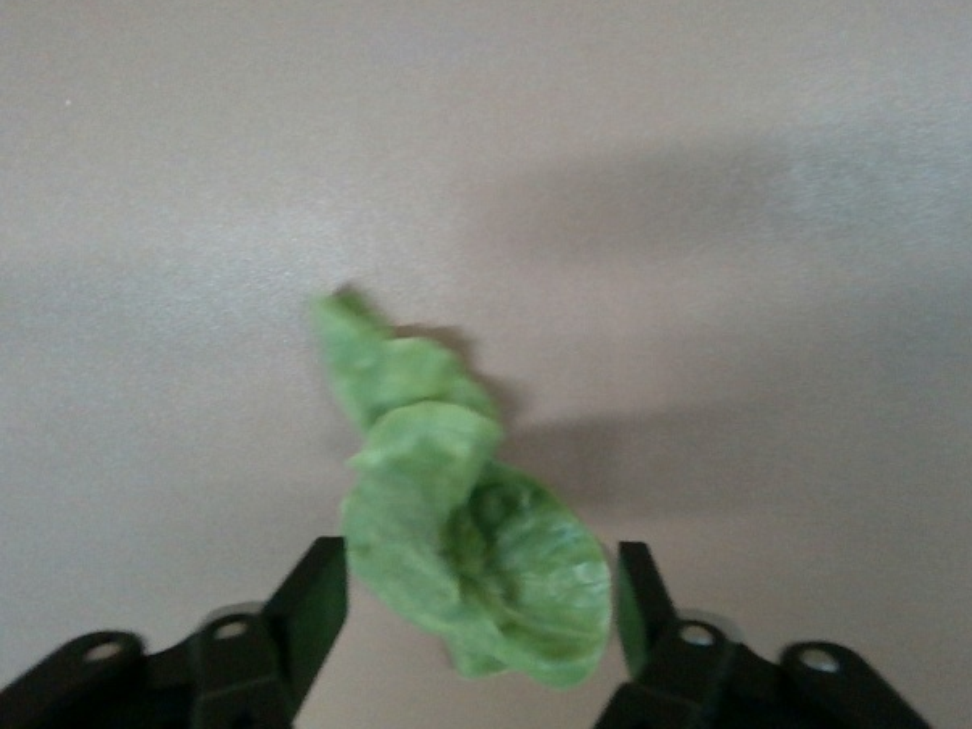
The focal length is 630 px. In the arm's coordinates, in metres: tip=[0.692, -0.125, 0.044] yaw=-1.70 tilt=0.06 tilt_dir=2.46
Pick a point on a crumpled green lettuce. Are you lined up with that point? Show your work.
Crumpled green lettuce: at (468, 554)
Going straight down, the gripper lands at: (489, 544)
Error right in the image: about -0.006 m
Error up in the image: about -0.001 m
Image right, in the arm's axes = (cos(yaw), sin(yaw)) = (cos(-1.70), sin(-1.70)) = (-0.129, -0.992)
Image up, in the arm's axes = (-sin(yaw), cos(yaw)) = (0.992, -0.129)
Move = error right * image right + error up * image up = -0.006 * (-0.129, -0.992) + (-0.001) * (0.992, -0.129) = (0.000, 0.006) m
New position = tip + move = (0.692, -0.125) + (0.000, 0.006) = (0.692, -0.119) m
Distance to move = sqrt(0.000^2 + 0.006^2) = 0.006 m
Lined up (within 0.02 m)? 0.006 < 0.02, so yes
